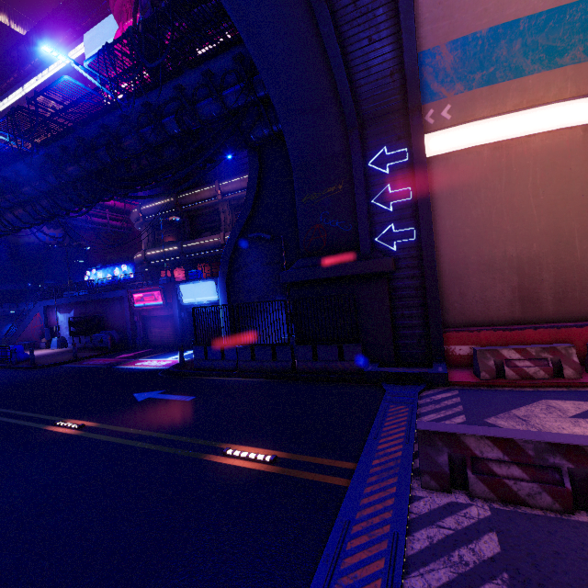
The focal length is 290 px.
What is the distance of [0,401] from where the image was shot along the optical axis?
1177 cm

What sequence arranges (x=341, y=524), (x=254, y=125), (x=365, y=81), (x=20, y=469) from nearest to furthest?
(x=341, y=524) → (x=20, y=469) → (x=365, y=81) → (x=254, y=125)

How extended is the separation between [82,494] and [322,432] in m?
4.65

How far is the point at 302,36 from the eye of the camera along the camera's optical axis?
9320 millimetres

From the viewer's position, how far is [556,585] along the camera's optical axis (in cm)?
298

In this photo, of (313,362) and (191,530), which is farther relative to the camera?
(313,362)

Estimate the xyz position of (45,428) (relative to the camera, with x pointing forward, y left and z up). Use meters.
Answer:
(8.49, 7.18, -3.89)

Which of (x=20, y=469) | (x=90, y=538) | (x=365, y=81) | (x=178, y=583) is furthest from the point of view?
(x=365, y=81)

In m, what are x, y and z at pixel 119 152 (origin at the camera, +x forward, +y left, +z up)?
(15.56, 9.22, 7.47)

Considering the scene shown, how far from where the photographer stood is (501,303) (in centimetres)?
1017

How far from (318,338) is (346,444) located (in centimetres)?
587

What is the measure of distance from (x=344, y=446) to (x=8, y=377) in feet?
67.3

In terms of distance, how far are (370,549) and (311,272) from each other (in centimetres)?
888

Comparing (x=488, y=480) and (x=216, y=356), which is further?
(x=216, y=356)

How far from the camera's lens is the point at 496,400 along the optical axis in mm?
7523

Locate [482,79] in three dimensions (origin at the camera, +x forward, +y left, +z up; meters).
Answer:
(9.48, -6.09, 6.91)

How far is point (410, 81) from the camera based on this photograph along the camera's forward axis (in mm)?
9477

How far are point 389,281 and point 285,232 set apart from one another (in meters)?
7.06

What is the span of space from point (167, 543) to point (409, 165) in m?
11.8

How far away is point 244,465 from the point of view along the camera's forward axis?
18.6 ft

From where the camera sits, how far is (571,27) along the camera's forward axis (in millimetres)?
8445

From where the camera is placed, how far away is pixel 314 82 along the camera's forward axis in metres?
10.4

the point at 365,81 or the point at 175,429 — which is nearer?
the point at 175,429
